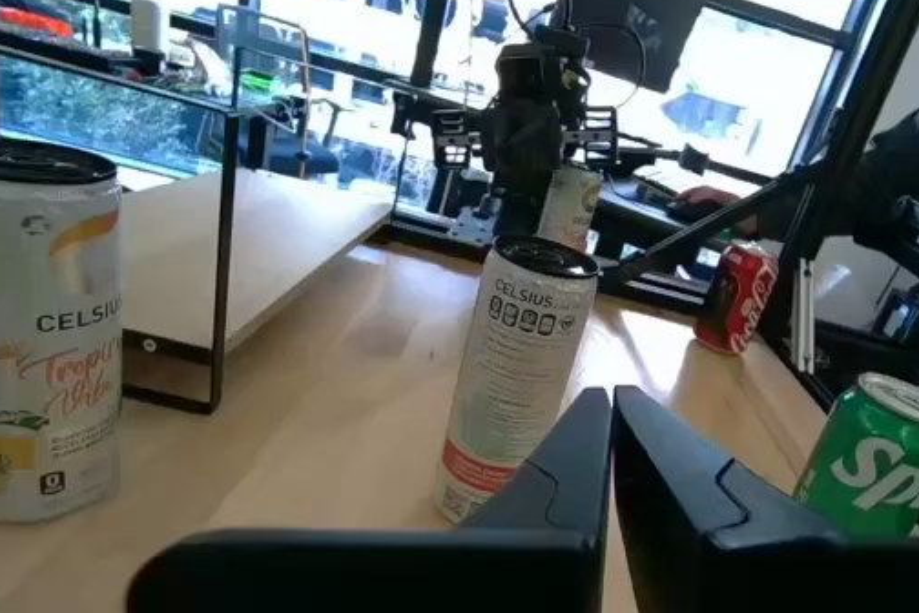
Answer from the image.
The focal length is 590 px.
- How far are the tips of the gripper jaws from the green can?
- I'd put it at 10.9 inches.
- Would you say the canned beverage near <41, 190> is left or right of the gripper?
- From what I can see, left.
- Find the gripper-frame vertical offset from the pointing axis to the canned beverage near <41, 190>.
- Shift 0.9 inches up to line up.
